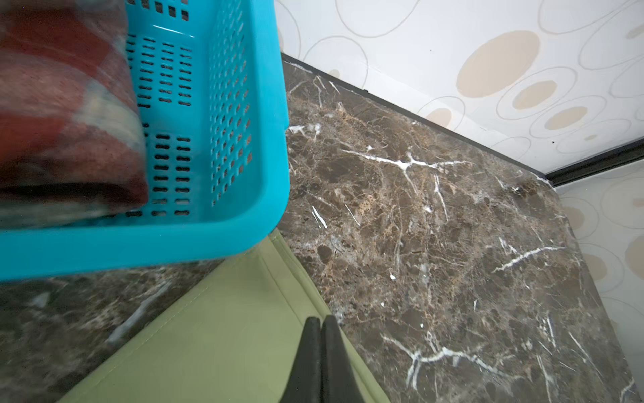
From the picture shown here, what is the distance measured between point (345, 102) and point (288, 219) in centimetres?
18.4

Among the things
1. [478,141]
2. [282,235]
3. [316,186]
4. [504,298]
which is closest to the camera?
[282,235]

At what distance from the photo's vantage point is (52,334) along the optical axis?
131 mm

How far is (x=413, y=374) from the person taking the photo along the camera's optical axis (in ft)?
0.73

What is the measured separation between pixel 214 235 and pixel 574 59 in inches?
20.79

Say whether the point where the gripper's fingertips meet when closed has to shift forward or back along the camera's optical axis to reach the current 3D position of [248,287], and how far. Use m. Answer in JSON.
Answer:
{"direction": "forward", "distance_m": 0.090}

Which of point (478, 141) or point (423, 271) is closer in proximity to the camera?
point (423, 271)

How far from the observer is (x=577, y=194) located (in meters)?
0.56

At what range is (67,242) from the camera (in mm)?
70

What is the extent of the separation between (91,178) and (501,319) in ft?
1.46

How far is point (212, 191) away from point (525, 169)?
63.6 cm

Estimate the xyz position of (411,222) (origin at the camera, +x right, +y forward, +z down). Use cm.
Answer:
(11.9, 29.1, 2.6)

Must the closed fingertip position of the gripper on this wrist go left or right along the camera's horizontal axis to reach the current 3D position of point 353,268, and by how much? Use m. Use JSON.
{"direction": "right", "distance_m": 0.035}

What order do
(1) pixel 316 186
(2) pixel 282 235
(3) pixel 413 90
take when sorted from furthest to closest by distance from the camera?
(3) pixel 413 90, (1) pixel 316 186, (2) pixel 282 235

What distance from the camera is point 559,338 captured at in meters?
0.35

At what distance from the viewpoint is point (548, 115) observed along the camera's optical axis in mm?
428

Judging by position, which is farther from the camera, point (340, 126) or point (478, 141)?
point (478, 141)

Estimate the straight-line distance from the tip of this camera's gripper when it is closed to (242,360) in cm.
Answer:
10.9

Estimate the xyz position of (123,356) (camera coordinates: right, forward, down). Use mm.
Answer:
(-122, 140, 90)

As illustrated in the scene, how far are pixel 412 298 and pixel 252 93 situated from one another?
24.6cm

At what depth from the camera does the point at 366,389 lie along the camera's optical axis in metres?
0.20

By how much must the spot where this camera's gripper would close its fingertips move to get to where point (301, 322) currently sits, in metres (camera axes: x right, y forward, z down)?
(-0.015, 0.099, 0.046)

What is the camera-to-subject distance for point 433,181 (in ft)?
1.12

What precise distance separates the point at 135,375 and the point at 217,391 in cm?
5.1

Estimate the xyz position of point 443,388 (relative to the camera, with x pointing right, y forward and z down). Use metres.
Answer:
(0.128, 0.232, 0.180)

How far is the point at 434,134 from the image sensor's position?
0.39 metres

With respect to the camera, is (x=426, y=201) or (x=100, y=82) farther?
(x=426, y=201)
